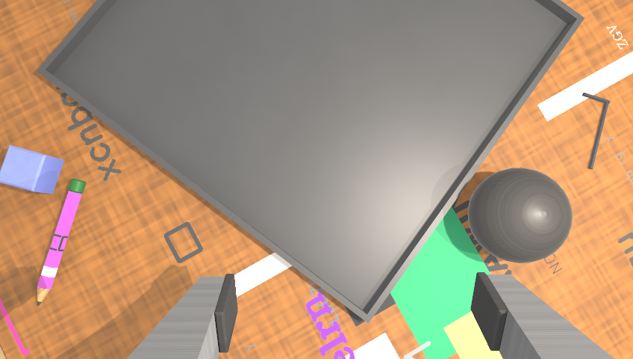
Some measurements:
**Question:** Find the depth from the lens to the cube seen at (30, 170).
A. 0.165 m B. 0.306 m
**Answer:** B.

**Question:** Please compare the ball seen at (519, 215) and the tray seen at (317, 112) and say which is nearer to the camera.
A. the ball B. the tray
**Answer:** A.

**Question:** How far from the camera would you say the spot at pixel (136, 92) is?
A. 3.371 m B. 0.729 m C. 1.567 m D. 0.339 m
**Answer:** D.

